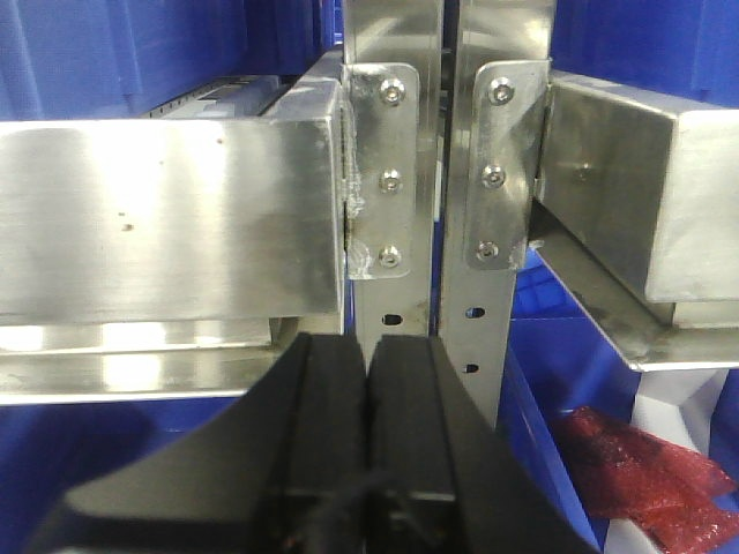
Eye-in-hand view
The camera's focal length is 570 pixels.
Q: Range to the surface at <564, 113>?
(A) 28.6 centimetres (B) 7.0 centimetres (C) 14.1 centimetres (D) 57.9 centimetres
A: (A)
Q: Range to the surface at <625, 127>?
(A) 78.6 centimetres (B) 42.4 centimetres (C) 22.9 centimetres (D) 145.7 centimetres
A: (C)
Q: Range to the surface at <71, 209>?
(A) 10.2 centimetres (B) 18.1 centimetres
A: (B)
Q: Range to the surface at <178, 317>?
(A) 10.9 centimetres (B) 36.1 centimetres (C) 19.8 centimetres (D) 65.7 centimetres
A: (C)
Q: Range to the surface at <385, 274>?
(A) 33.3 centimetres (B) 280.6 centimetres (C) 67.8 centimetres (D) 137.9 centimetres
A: (A)
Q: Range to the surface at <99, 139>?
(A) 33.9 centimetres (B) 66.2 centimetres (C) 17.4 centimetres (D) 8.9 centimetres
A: (C)
